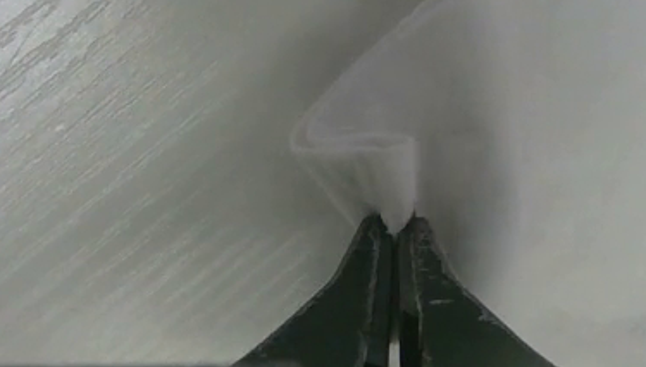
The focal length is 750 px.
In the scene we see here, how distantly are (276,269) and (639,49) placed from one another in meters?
0.092

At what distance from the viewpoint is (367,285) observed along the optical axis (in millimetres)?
106

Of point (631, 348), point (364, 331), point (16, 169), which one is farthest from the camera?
point (631, 348)

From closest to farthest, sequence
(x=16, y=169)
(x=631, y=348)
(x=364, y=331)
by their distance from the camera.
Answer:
(x=364, y=331) < (x=16, y=169) < (x=631, y=348)

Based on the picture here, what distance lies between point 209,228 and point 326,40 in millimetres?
44

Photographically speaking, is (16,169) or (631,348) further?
(631,348)

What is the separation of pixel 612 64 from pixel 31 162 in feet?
0.393

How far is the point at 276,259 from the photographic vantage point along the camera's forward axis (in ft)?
0.517

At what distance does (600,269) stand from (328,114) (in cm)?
7.5

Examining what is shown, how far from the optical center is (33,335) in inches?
6.08

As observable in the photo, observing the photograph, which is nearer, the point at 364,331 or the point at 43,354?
the point at 364,331

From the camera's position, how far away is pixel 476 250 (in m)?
0.164

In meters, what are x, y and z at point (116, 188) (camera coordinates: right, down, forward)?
(-0.039, 0.001, 0.149)

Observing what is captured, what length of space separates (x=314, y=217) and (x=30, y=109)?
0.057 meters

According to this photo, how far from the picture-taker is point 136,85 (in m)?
0.144

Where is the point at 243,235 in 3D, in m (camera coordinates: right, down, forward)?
(-0.016, 0.010, 0.155)

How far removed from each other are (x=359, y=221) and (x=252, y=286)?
0.085 feet

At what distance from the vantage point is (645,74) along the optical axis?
0.521 ft

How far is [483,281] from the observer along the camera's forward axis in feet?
0.544

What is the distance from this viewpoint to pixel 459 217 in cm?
16.1

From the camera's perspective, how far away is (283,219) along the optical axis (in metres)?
0.155

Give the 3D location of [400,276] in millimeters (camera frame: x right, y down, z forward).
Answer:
(12, 14, 112)

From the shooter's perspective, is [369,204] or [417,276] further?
[369,204]
